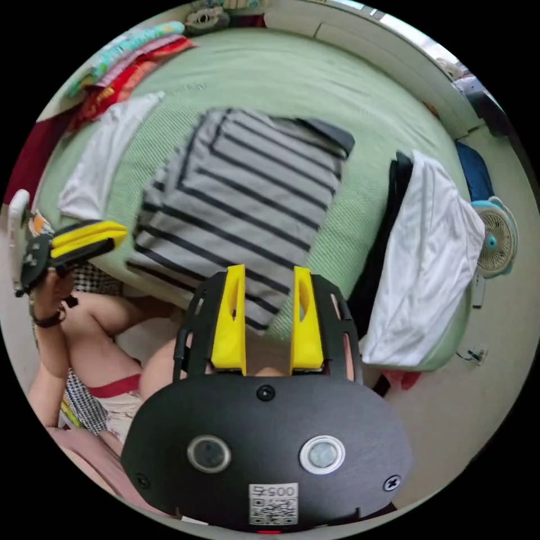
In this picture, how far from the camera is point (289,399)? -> 1.7 inches
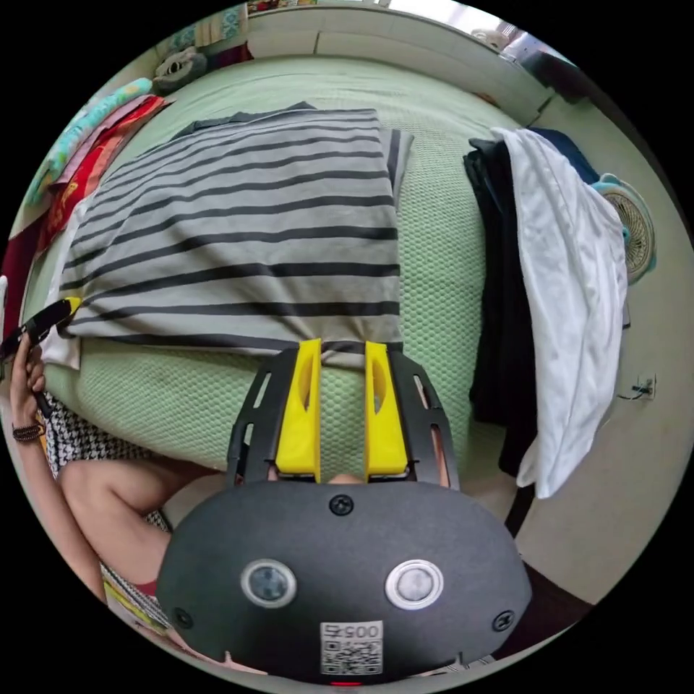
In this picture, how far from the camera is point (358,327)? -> 5.7 inches
